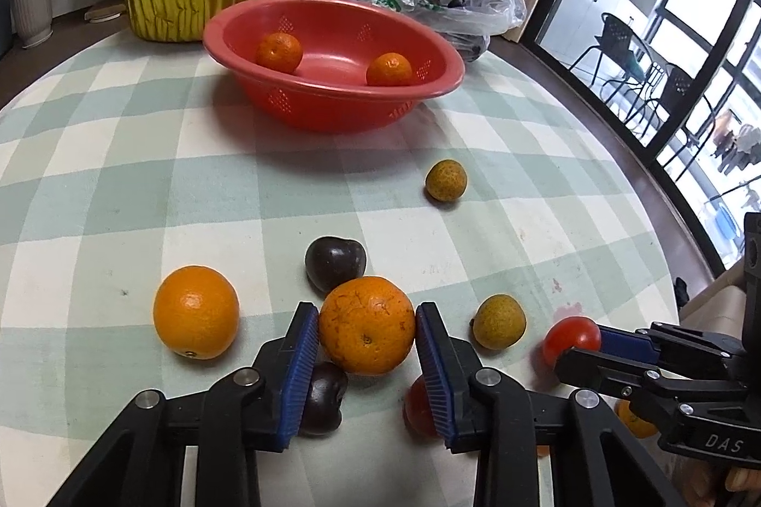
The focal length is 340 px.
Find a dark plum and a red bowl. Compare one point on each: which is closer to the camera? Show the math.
Dark plum: at (334, 263), depth ~ 14.9 cm
Red bowl: at (431, 90), depth ~ 18.7 cm
Compare the depths: 14.9 < 18.7
Closer: dark plum
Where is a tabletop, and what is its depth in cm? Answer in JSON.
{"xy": [104, 161], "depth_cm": 17.0}
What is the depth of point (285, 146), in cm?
21.4
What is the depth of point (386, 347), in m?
0.116
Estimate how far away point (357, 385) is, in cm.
13.6
